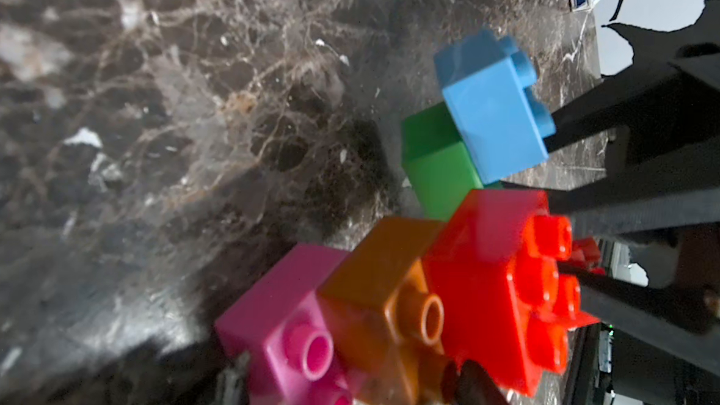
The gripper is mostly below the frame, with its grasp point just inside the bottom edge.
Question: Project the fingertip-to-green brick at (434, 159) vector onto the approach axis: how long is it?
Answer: 45 millimetres

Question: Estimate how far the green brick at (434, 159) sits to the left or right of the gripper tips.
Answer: right 28 millimetres

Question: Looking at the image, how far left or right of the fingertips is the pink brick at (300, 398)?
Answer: left 9 millimetres

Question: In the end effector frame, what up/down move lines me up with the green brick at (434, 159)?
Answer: up 30 millimetres

